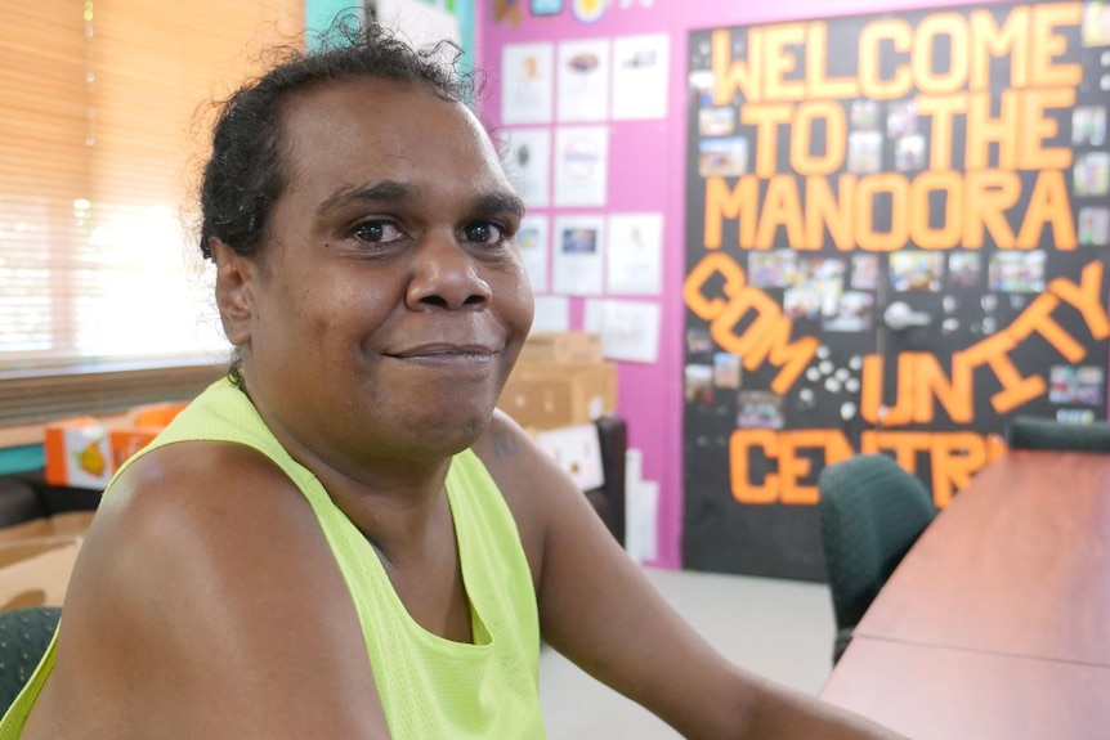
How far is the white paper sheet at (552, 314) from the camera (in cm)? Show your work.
Endpoints: (534, 314), (568, 314)
Actual size ~ 16.7 cm
Size in pixels = 568 - 534 = 34 px
Focal length ~ 970 px
Distance = focal length * actual size / size in pixels = 970 * 16.7 / 34 = 476.4 cm
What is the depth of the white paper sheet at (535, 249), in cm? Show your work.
Endpoints: (535, 215), (535, 293)
Actual size ~ 38.0 cm
Size in pixels = 293 - 215 = 78 px
Distance = focal length * actual size / size in pixels = 970 * 38.0 / 78 = 472.6 cm
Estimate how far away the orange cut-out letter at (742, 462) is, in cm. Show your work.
Endpoints: (753, 429), (754, 504)
Actual size ~ 33.9 cm
Size in pixels = sqrt((754 - 753)**2 + (504 - 429)**2) = 75 px
Distance = focal length * actual size / size in pixels = 970 * 33.9 / 75 = 438.4 cm
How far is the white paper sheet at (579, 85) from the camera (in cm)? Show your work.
Endpoints: (583, 41), (582, 121)
Actual size ~ 37.7 cm
Size in pixels = sqrt((583 - 582)**2 + (121 - 41)**2) = 80 px
Distance = focal length * actual size / size in pixels = 970 * 37.7 / 80 = 457.1 cm
